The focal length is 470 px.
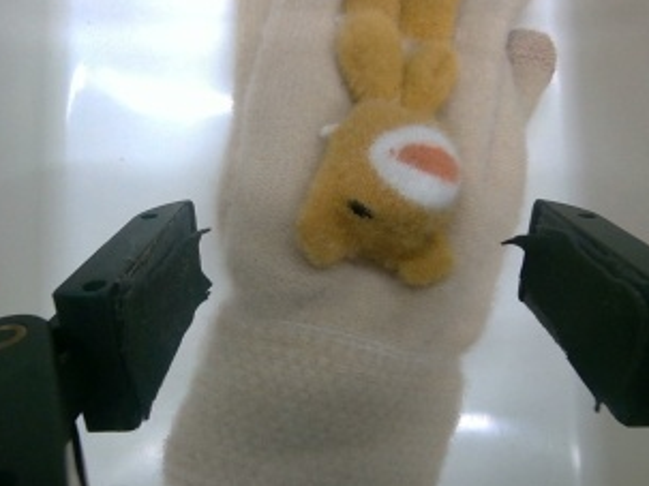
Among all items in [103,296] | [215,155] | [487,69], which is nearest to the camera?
[103,296]

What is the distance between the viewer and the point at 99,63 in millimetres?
153

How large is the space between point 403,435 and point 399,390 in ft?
0.038

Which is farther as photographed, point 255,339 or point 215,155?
point 215,155

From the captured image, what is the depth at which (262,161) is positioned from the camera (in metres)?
0.117

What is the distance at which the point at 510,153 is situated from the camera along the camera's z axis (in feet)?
0.454

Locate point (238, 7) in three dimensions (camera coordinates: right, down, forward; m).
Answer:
(-0.029, -0.079, 0.154)

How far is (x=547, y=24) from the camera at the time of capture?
0.172 meters

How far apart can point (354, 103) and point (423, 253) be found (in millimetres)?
43

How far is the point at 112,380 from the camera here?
73mm

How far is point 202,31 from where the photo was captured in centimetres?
15.7

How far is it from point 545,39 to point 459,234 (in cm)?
8.6

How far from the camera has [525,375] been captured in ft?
0.531

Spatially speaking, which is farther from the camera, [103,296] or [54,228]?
[54,228]

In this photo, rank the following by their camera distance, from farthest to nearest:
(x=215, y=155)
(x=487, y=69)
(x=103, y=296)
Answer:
(x=215, y=155) → (x=487, y=69) → (x=103, y=296)

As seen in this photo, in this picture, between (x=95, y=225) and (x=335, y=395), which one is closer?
(x=335, y=395)

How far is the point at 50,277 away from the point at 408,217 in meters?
0.114

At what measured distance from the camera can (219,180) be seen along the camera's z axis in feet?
0.510

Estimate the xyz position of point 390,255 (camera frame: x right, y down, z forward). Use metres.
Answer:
(0.016, 0.003, 0.114)

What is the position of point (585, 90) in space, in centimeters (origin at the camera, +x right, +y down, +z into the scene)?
(10.0, -5.8, 17.4)

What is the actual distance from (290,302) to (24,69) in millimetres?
112

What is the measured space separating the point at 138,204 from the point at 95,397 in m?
0.090

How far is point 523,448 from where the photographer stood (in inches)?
6.27
